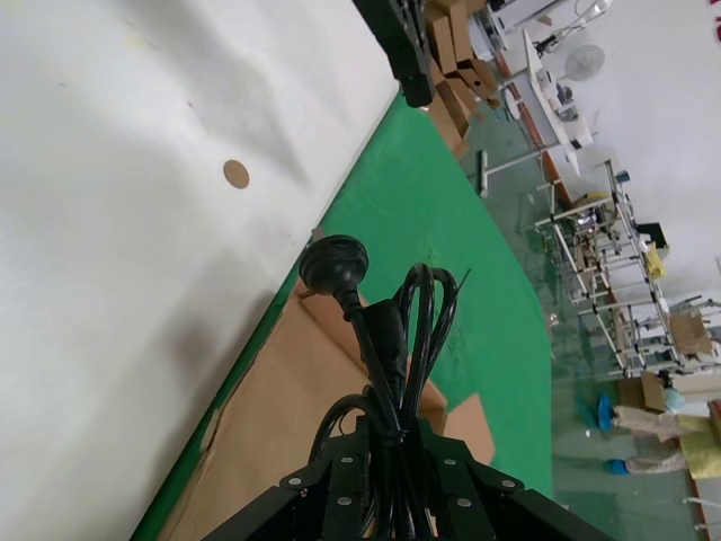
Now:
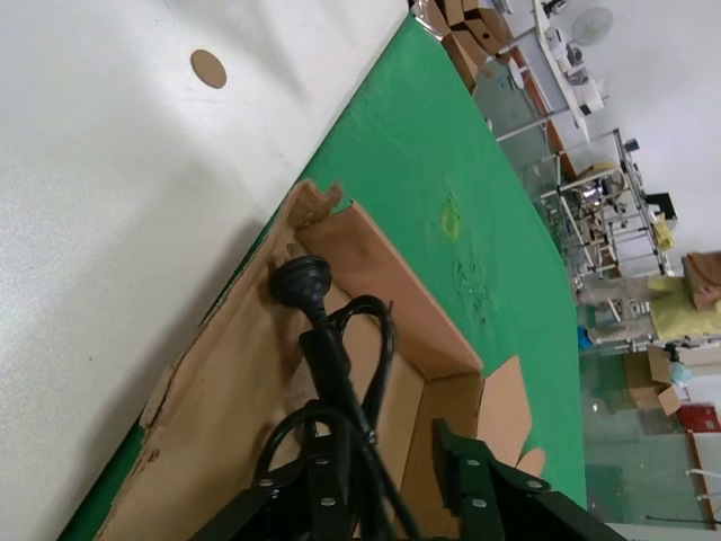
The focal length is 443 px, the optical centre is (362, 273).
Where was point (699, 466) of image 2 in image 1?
[696, 494]
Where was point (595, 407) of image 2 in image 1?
[588, 433]
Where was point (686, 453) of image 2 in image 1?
[683, 481]
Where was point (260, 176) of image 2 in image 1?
[273, 255]
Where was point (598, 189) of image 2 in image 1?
[592, 217]
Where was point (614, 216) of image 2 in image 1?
[608, 244]
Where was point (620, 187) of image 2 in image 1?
[613, 215]
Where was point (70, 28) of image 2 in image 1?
[144, 163]
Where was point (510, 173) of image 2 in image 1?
[489, 223]
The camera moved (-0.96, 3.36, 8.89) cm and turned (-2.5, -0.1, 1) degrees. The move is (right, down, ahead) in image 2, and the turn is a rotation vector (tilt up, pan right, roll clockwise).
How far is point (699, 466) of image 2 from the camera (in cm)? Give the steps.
In image 1: (696, 494)
Lens distortion: small
With the camera's turn undone = (696, 494) rotated by (2.5, 0.1, -1) degrees = (694, 465)
Shift in x = 694 − 699 = -5 px, too small to triangulate
Estimated depth ≈ 525.7 cm
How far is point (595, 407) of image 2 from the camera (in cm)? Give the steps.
In image 1: (588, 433)
Lens distortion: small
With the camera's turn undone = (588, 433) rotated by (2.5, 0.1, -1) degrees = (588, 408)
Shift in x = 588 − 595 = -7 px, too small to triangulate
Estimated depth ≈ 331.5 cm
